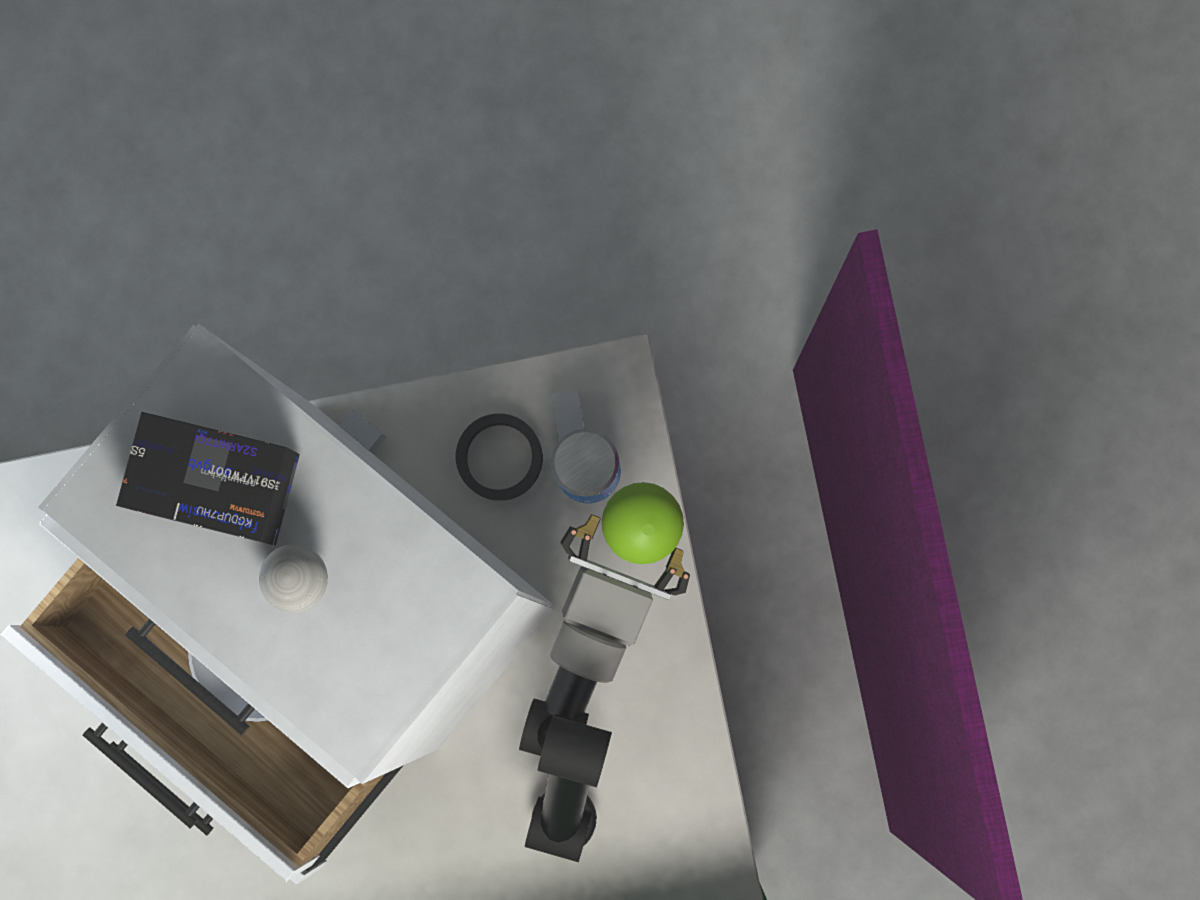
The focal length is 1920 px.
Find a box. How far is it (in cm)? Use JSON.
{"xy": [208, 478], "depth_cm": 157.9}
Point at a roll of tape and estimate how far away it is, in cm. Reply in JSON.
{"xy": [482, 426], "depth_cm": 217.9}
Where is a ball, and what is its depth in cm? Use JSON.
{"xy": [293, 578], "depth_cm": 157.1}
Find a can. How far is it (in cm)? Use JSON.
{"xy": [586, 466], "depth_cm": 208.4}
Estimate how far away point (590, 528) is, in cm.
193.9
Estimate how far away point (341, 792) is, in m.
1.881
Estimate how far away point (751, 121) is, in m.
2.903
